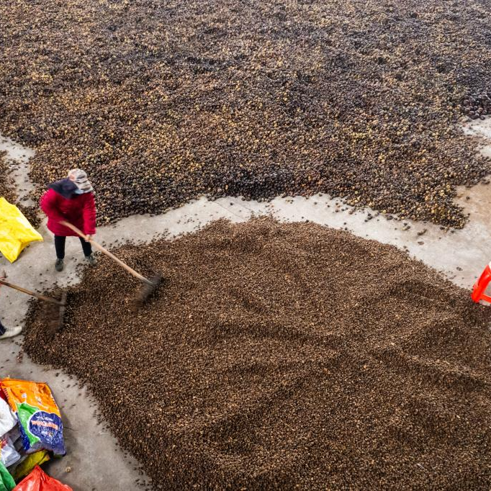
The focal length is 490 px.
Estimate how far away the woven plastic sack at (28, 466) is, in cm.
365.0
